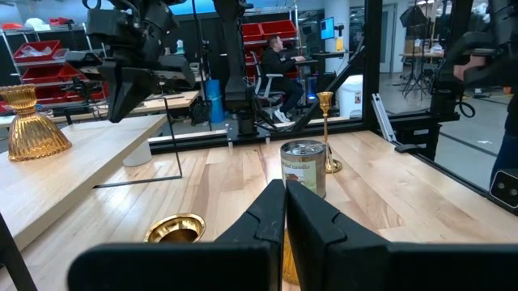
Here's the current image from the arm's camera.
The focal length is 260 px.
Measuring sideways from the amber-orange bell-shaped candle stick holder at <38, 140>, which edge of the frame, right or left, could a ruler reach in the shortest distance?
left
Would it be wrong to say the part of the amber-orange bell-shaped candle stick holder at <38, 140> is in the left half of the picture?
no
